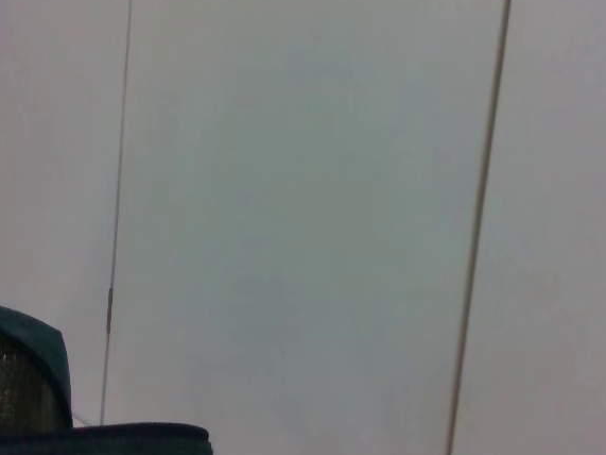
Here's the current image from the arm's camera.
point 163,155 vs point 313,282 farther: Point 163,155.
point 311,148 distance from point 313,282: 3.2 inches.
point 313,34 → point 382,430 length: 9.2 inches.
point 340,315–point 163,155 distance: 7.6 inches.
